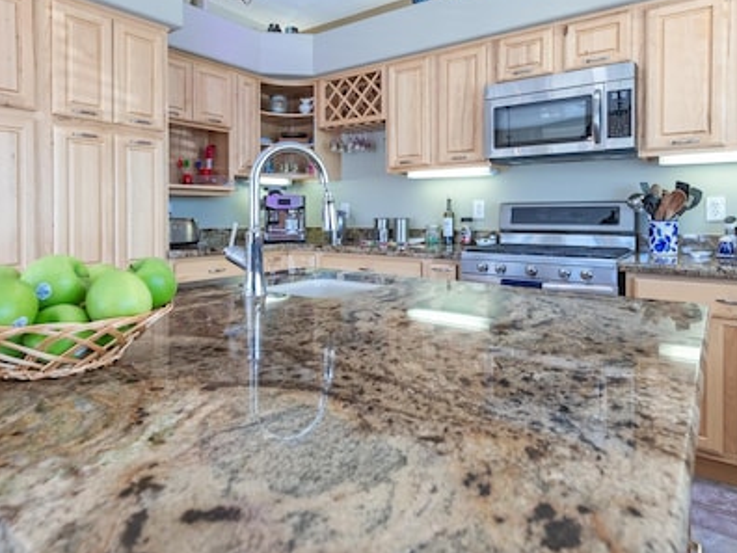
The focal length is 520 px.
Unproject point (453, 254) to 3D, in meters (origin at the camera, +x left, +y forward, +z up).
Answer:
(-0.49, 3.03, 0.13)

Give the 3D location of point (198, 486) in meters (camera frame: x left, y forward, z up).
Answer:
(0.13, 0.41, -0.16)

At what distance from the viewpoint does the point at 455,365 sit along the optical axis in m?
0.74

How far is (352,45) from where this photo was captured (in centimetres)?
357

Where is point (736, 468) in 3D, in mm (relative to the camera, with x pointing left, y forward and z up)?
(-1506, 2173, -781)

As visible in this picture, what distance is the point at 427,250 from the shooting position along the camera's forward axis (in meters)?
3.20

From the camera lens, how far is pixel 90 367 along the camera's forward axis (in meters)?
0.72

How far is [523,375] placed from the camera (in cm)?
70

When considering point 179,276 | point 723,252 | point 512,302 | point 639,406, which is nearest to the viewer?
point 639,406

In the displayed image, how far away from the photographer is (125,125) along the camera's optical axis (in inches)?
108

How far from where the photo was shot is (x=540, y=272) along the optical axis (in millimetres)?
2623

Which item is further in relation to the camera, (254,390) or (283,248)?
(283,248)

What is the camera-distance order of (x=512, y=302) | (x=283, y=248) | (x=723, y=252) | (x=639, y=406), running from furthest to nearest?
(x=283, y=248) > (x=723, y=252) > (x=512, y=302) > (x=639, y=406)

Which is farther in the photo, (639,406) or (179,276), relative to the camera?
(179,276)

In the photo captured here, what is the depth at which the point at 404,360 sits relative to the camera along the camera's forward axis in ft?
2.53

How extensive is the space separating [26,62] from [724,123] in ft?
10.5

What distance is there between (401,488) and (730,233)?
2.83 m

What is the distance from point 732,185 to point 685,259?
54cm

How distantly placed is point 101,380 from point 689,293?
2.24 m

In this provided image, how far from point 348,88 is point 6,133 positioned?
2.17 meters

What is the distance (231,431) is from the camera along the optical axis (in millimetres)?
525

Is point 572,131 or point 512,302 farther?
point 572,131

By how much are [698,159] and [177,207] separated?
320cm
